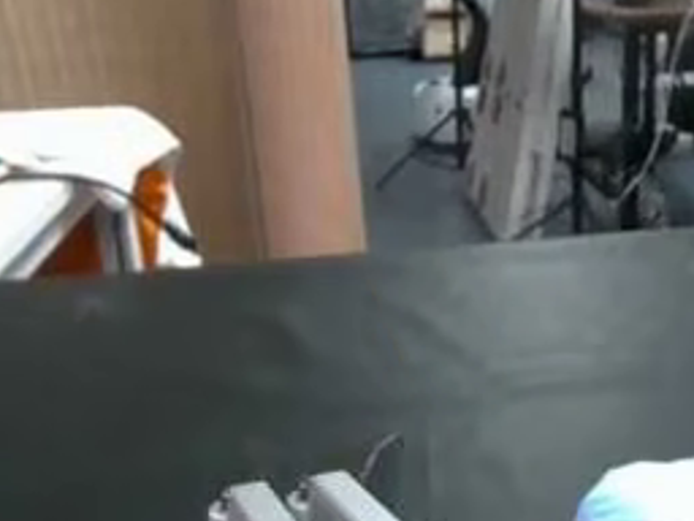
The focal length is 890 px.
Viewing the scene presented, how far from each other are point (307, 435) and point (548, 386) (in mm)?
121

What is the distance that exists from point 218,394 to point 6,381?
0.120 metres

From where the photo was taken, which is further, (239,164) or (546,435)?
(239,164)

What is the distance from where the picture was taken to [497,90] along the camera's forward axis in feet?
9.403

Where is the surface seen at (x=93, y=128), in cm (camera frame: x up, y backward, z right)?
(14.9, -107.7, -27.7)

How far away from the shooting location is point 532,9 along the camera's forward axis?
2.432 meters

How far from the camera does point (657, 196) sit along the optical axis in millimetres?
3040

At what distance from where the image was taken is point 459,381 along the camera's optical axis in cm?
46.0

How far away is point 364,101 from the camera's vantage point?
478.0 centimetres

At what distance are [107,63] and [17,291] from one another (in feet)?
4.128

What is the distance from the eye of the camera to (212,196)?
6.532ft

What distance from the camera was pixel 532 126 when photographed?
251.9cm

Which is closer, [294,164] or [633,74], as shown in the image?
[294,164]

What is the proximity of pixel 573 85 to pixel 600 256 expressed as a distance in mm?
1783

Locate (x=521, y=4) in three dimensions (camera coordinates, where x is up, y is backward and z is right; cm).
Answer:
(75.0, -254.6, 51.1)

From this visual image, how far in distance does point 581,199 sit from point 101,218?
1.480 meters

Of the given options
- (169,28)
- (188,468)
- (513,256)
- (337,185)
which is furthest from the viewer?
(169,28)

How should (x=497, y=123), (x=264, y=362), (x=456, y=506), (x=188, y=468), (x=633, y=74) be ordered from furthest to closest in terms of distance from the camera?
1. (x=497, y=123)
2. (x=633, y=74)
3. (x=264, y=362)
4. (x=188, y=468)
5. (x=456, y=506)

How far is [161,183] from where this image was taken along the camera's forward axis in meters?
1.226

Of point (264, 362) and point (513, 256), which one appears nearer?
point (264, 362)

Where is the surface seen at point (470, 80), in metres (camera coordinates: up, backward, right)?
(0.775, -3.792, 0.533)

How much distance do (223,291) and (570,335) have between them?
225 millimetres

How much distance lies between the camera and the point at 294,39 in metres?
1.603
